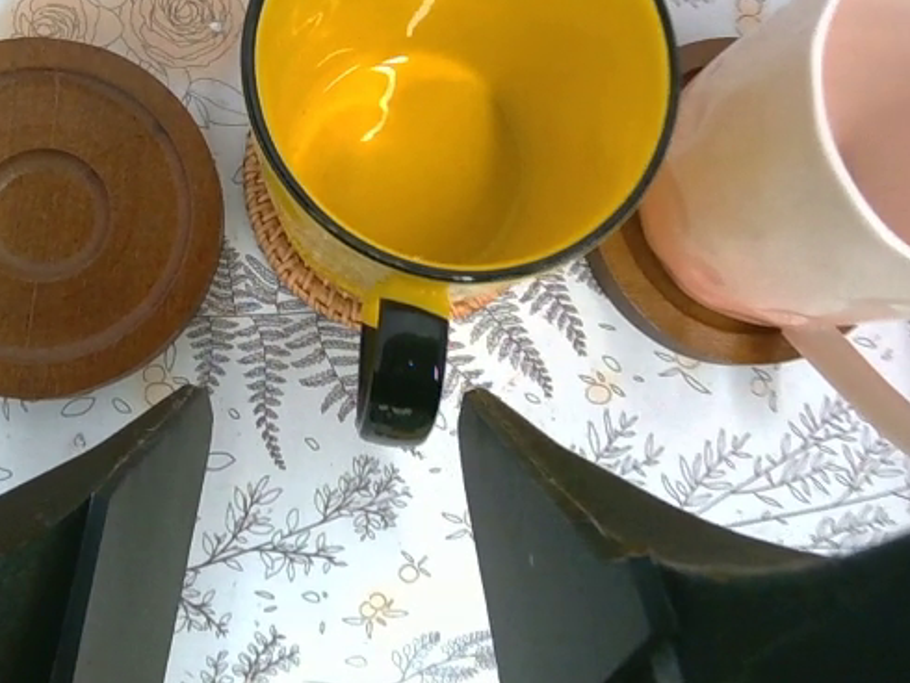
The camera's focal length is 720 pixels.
| fingertips → the pale pink cup | 11.0 centimeters |
